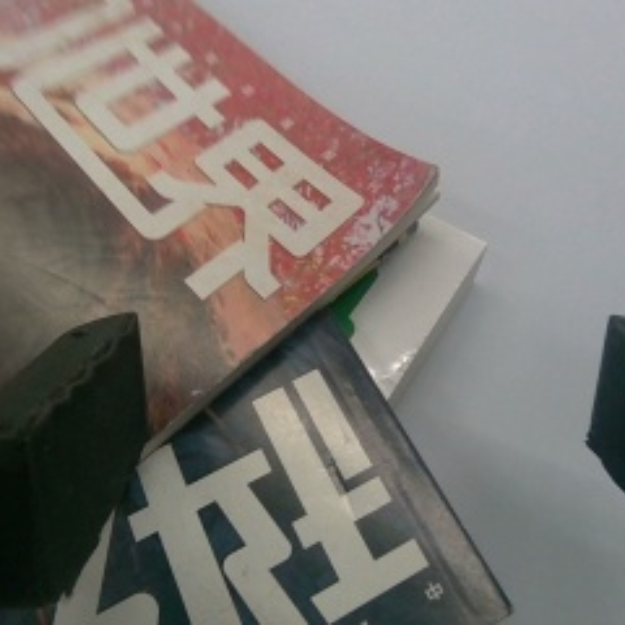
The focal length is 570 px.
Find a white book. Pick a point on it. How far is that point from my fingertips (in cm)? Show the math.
Where the fingertips would meet: at (363, 344), depth ≈ 11.2 cm
White book: at (420, 295), depth ≈ 12.8 cm
Forward = object depth − fingertip depth = 12.8 − 11.2 = 1.6 cm
Right of the fingertips ≈ 1.4 cm
Down from the fingertips ≈ -1.0 cm
Total distance = √(forward² + right² + down²) = √(1.6² + 1.4² + (-1.0)²) = 2.3 cm
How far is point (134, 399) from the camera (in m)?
0.082
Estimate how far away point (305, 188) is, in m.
0.130
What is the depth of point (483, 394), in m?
0.134
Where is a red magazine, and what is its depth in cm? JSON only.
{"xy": [29, 196], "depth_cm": 11.7}
